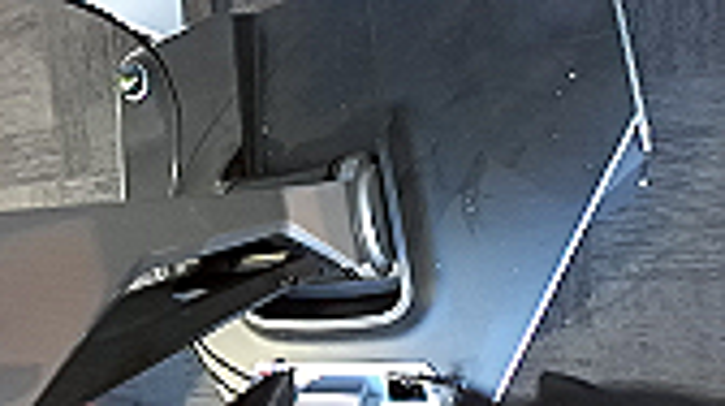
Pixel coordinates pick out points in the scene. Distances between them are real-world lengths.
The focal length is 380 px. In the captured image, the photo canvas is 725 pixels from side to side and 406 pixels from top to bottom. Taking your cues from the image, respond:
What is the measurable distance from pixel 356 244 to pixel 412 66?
0.694ft

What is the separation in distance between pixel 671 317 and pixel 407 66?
1.841 feet

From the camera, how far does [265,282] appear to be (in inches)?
9.64

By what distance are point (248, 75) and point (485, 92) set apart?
0.314 m

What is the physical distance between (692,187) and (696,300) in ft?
0.555

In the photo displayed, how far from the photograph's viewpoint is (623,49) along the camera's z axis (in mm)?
336

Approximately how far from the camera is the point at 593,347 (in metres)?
0.615

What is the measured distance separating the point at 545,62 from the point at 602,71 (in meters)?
0.048

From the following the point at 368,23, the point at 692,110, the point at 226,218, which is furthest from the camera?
the point at 692,110

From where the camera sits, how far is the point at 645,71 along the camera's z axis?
1.837ft

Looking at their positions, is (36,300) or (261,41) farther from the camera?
(261,41)

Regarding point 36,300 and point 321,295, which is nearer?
point 36,300

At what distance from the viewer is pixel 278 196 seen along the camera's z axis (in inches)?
9.96

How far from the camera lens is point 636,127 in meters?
0.333

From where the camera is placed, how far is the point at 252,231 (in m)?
0.227

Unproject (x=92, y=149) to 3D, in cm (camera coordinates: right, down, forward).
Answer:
(-65.3, -14.4, 94.4)

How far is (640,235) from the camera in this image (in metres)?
0.580

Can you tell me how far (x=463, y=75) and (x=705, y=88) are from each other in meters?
0.423

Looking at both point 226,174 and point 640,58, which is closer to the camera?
point 226,174

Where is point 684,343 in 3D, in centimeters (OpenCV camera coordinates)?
(50.8, 21.0, 57.1)

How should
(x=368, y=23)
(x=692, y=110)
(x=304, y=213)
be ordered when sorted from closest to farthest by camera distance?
(x=304, y=213), (x=368, y=23), (x=692, y=110)

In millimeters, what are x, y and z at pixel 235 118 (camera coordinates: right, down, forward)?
(-153, -115, 494)

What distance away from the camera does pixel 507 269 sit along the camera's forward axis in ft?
1.203
